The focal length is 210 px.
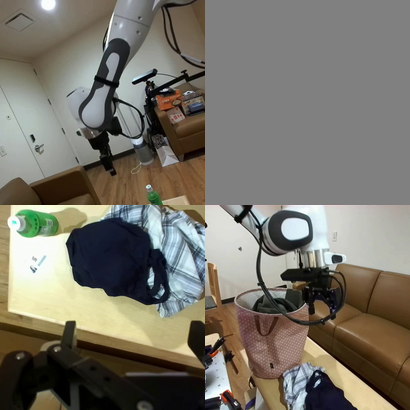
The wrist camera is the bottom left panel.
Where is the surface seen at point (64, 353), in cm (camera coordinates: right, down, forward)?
(-2.1, 2.4, 11.0)

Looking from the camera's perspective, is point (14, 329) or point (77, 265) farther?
point (14, 329)

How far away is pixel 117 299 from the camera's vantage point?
696mm

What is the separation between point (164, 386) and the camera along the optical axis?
91 mm

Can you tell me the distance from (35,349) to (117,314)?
56.9cm

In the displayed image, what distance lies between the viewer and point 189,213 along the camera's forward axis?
0.583 m

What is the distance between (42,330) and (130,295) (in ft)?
2.613

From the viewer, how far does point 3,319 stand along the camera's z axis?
133.0cm

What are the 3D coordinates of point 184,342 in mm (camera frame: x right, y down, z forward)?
(272, 115, 707)

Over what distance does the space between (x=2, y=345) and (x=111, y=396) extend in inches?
44.96

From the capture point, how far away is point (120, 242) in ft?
1.925

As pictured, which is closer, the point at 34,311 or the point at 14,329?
the point at 34,311

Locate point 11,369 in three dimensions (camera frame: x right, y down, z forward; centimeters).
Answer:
(-4.2, 2.9, 9.5)

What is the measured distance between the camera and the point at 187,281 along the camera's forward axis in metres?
0.550

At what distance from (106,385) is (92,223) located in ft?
1.907

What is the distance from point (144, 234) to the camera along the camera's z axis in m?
0.559

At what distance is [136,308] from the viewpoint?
695 millimetres

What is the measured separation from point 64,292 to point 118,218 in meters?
0.294

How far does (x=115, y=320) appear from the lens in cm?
72.0

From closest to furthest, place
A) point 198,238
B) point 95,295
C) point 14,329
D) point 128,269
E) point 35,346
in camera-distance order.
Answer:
point 198,238 < point 128,269 < point 95,295 < point 35,346 < point 14,329

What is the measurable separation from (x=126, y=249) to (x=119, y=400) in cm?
55.8

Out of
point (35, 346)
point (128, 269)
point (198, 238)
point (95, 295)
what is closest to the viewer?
point (198, 238)

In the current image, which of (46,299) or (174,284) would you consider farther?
(46,299)
